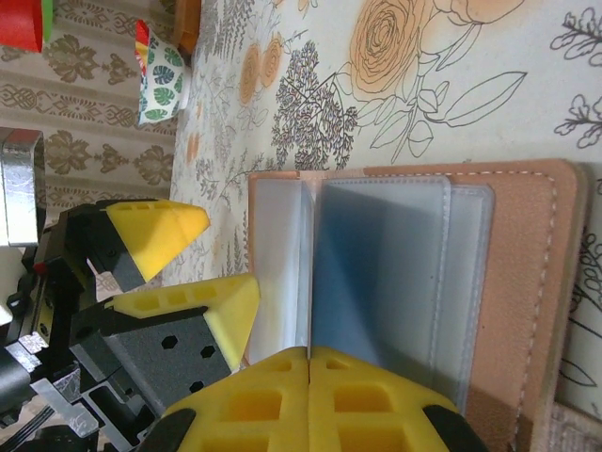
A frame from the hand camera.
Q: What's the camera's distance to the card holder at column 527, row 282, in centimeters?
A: 6.4 centimeters
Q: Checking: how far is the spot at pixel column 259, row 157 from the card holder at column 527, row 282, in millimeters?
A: 170 millimeters
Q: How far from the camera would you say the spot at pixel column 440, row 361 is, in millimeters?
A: 79 millimeters
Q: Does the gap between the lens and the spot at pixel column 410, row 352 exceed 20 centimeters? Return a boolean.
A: False
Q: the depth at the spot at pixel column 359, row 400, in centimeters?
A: 7.2 centimeters
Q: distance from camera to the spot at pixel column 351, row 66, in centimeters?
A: 13.2 centimeters
